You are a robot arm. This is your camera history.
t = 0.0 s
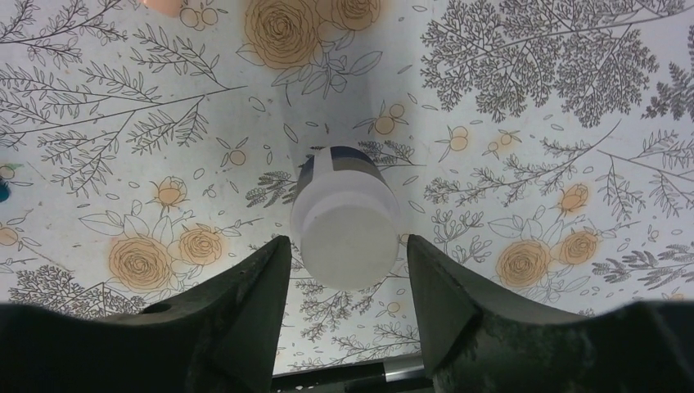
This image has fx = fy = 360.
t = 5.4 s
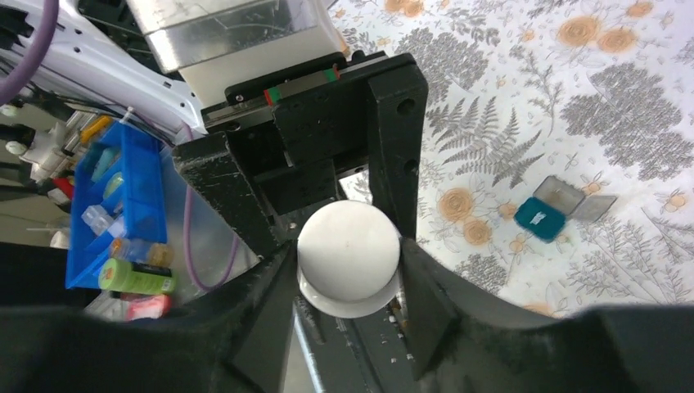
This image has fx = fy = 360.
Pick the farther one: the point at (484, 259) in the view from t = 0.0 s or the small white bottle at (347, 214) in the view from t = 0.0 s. the point at (484, 259) in the view from t = 0.0 s
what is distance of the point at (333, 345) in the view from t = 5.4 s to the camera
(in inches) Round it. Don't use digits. seventeen inches
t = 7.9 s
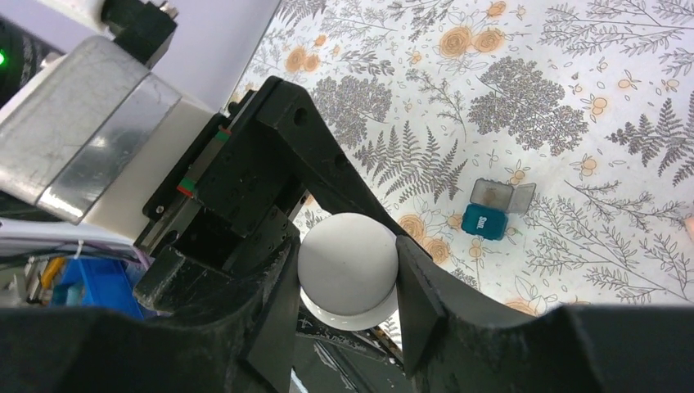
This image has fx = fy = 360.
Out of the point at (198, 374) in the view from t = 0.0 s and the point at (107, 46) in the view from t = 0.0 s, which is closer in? the point at (198, 374) in the view from t = 0.0 s
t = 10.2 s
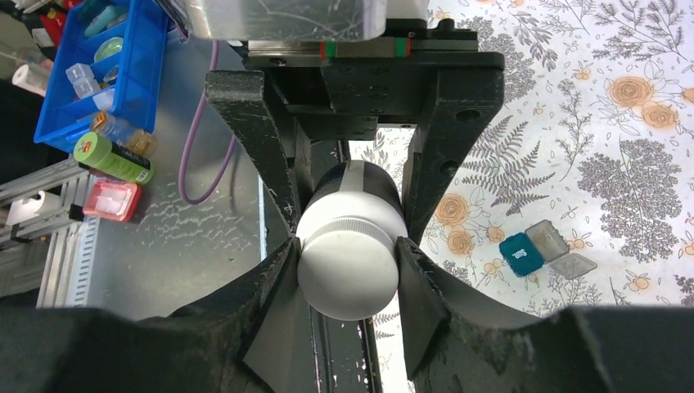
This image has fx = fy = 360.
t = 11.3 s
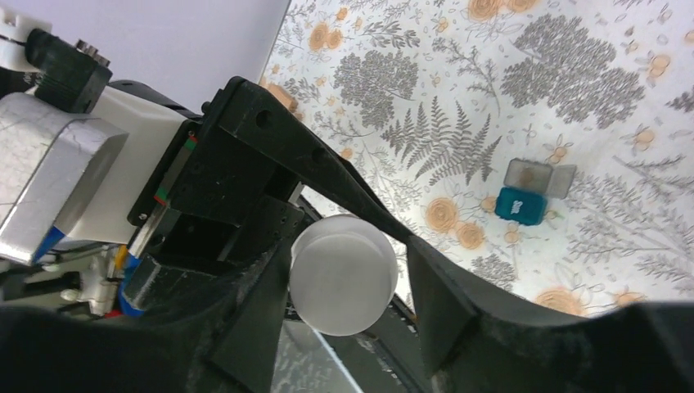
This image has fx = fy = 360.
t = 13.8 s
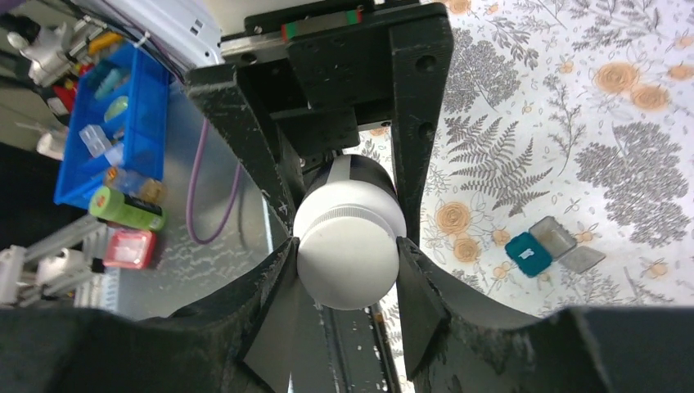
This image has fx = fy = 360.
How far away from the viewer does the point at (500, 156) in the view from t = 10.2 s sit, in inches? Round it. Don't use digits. sixteen inches
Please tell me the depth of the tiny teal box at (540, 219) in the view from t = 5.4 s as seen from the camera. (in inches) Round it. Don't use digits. thirteen inches
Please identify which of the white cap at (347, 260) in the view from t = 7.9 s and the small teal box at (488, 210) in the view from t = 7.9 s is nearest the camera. the white cap
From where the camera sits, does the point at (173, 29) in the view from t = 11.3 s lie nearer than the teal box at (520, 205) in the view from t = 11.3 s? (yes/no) no
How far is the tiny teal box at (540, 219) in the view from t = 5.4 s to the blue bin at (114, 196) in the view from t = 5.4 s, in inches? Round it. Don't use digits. thirty-two inches
